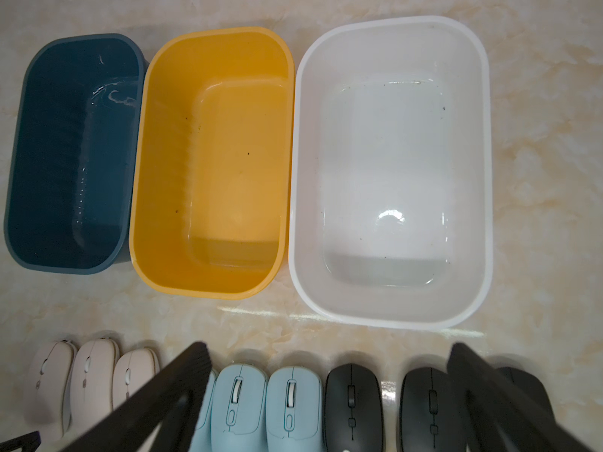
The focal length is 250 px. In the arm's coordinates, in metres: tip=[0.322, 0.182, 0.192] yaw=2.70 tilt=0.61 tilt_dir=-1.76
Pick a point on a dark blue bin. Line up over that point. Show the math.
Dark blue bin: pixel (73, 156)
Going straight down, the gripper lands at: (358, 291)
Gap right in the picture ≈ -0.372 m
Gap up in the picture ≈ 0.152 m
Picture right, in the arm's axes = (cos(yaw), sin(yaw)) = (cos(2.70), sin(2.70)) = (-0.904, 0.427)
Picture up, in the arm's axes = (-sin(yaw), cos(yaw)) = (-0.427, -0.904)
Move = gap right × picture right + gap up × picture up = -0.372 × (-0.904, 0.427) + 0.152 × (-0.427, -0.904) = (0.271, -0.296) m
Goal = tip + move = (0.322, 0.182) + (0.271, -0.296) = (0.593, -0.114) m
Distance to move = √(0.271² + (-0.296)²) = 0.401 m
Lined up before the move (within 0.02 m)? 0.401 ≥ 0.02, so no
